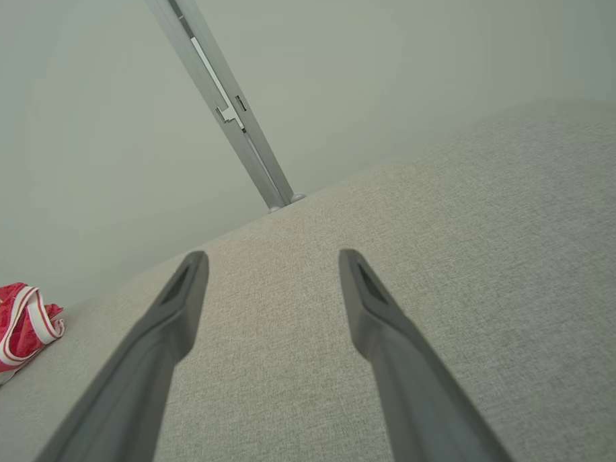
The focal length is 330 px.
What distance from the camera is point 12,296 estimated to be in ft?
1.341

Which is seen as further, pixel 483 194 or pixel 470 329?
pixel 483 194

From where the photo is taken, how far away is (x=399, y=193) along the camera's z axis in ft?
1.204

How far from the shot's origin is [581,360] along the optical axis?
0.185 metres

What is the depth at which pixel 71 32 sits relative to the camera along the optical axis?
522 millimetres

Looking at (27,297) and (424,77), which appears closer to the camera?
(27,297)

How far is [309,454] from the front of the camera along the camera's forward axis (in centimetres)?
19.2

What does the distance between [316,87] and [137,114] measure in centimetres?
35.4

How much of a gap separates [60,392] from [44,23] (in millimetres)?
604

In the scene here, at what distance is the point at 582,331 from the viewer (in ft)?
0.642

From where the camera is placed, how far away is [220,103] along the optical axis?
63.2 cm

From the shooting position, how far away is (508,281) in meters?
0.235

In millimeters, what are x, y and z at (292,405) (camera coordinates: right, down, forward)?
(-10, 115, 217)

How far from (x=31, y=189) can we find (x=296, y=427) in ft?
2.512

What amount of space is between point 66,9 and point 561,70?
0.936 metres

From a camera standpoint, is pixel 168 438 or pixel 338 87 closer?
pixel 168 438

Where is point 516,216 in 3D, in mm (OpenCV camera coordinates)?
(161, -12, 279)
